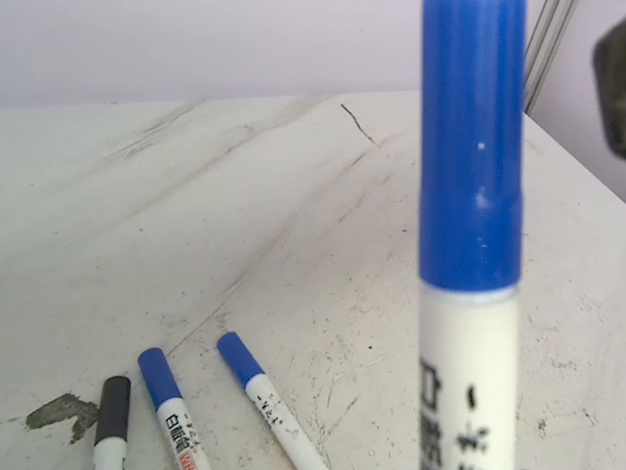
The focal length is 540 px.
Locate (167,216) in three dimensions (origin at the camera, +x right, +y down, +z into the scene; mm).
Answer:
(-99, -15, 454)

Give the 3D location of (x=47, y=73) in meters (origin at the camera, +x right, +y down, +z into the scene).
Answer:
(-0.199, -0.122, 0.506)

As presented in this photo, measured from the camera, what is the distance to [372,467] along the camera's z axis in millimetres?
333

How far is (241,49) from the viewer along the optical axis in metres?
0.56

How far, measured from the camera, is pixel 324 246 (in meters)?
0.46

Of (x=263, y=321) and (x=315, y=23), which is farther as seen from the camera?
(x=315, y=23)

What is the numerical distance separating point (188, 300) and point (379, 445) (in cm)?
15.4

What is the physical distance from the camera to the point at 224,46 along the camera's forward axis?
55.0 cm

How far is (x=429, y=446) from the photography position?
2.54 inches

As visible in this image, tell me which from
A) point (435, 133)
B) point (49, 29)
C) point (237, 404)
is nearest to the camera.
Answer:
point (435, 133)

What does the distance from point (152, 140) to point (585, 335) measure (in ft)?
1.30

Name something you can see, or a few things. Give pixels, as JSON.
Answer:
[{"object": "blue pen cap", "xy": [473, 140]}]

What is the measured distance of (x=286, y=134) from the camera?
1.829 feet

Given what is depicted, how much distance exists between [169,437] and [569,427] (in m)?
0.25

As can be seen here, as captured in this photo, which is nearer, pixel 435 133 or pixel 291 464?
pixel 435 133

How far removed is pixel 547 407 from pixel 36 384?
12.20 inches

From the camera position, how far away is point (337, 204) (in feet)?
1.63

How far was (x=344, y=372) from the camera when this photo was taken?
1.235ft
